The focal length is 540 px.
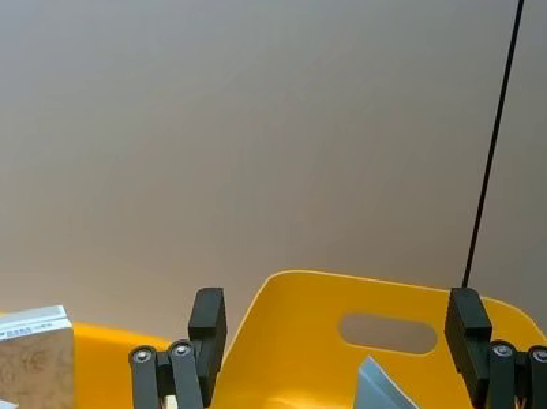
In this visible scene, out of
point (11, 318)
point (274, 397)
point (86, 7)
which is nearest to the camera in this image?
point (11, 318)

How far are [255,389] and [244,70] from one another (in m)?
0.256

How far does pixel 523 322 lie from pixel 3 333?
356 mm

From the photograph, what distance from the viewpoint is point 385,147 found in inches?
16.74

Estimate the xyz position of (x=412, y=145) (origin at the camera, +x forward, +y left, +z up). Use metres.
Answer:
(0.422, -0.111, 0.047)

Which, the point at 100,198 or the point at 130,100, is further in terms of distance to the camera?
the point at 100,198

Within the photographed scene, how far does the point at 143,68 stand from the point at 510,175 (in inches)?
12.03

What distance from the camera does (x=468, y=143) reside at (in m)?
0.415

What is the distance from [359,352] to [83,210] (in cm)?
26.6

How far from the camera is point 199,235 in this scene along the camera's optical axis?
46.9 cm

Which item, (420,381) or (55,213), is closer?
(420,381)

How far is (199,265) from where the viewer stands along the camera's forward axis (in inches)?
18.78

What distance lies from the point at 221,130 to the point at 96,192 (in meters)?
0.125

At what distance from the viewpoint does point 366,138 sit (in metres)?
0.425

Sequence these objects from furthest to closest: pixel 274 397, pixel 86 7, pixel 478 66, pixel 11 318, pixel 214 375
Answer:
pixel 274 397 > pixel 86 7 > pixel 478 66 > pixel 11 318 > pixel 214 375

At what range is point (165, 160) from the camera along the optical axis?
1.487 feet

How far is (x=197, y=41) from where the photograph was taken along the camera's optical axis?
422 millimetres

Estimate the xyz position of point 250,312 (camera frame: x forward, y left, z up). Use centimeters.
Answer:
(36.5, 1.5, -7.3)

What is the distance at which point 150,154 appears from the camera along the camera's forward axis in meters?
0.454

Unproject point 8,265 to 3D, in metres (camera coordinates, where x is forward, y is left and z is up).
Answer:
(0.504, 0.242, -0.056)

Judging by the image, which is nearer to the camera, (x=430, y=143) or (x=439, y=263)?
(x=430, y=143)

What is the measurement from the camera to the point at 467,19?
390 mm

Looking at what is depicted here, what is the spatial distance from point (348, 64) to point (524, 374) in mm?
312
